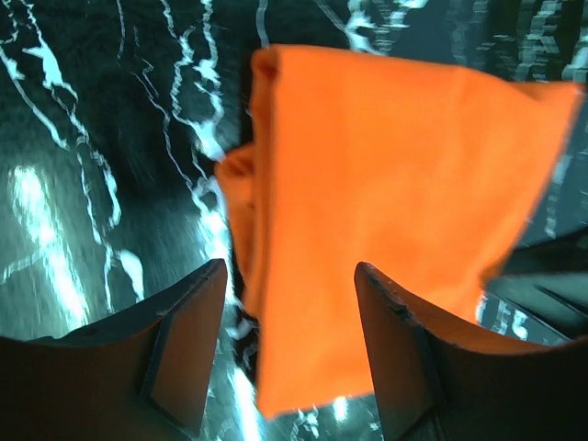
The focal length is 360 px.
Query: Find which of the spot at (33, 114) and the spot at (446, 381) lies farther from the camera. Tell me briefly.
Result: It would be the spot at (33, 114).
Query: How far does the spot at (301, 265) lie from the point of view of this shot, in centimeters? Tell me briefly.
Result: 19.5 centimetres from the camera.
Query: Give me the range from the camera to the spot at (513, 187). Measure in centimeters. Tell me briefly.
Result: It's 25.2 centimetres away.
Query: How far off is the spot at (394, 328) from whoever took this picture, in centimeters? Tell me briefly.
Result: Maybe 9.8 centimetres.
Query: Compute the depth of the spot at (61, 260) in camera coordinates. Measure in centimeters. Tell me briefly.
Result: The spot at (61, 260) sits about 17.0 centimetres away.
Query: Between the spot at (513, 187) and the spot at (446, 381), what's the distance, in centimeters? Tell me briefly.
Result: roughly 23.3 centimetres
Query: What's the distance from my viewpoint to the spot at (433, 324), in centimeters? Tell me briefly.
Result: Depth: 8.3 centimetres.
